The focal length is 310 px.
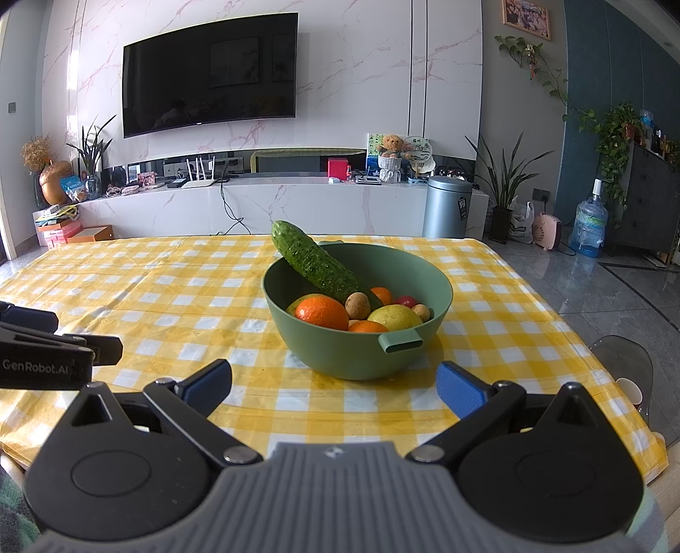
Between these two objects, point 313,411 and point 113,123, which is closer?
point 313,411

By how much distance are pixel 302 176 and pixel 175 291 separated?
63.70 inches

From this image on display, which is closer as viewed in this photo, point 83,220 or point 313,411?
point 313,411

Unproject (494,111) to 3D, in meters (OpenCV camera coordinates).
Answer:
(1.083, -1.190, 1.736)

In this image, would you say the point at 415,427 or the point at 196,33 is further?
the point at 196,33

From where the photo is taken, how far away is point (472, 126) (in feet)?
5.880

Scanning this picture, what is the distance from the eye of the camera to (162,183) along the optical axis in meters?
1.874

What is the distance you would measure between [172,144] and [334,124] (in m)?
1.104

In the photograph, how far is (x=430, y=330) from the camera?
0.272 m

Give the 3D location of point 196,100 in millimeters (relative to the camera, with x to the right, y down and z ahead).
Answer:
(-861, -1162, 1608)

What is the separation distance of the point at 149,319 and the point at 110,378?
0.119 m

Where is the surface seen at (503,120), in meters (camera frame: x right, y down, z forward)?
(1.164, -1.146, 1.763)

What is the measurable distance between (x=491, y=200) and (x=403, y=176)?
648 mm

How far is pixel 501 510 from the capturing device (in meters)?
0.038

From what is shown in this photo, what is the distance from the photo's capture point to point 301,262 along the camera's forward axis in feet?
1.141

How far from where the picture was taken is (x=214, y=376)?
0.109 meters

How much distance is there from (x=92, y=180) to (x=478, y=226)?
269.7cm

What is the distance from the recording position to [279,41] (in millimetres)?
1452

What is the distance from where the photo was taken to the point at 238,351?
1.127 feet

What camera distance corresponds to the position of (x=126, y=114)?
1.587 metres

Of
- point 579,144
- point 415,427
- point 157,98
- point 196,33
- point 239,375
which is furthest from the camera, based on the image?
point 579,144

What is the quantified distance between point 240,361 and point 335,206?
158.2 centimetres

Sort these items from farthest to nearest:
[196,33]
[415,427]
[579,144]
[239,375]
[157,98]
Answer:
[579,144]
[157,98]
[196,33]
[239,375]
[415,427]
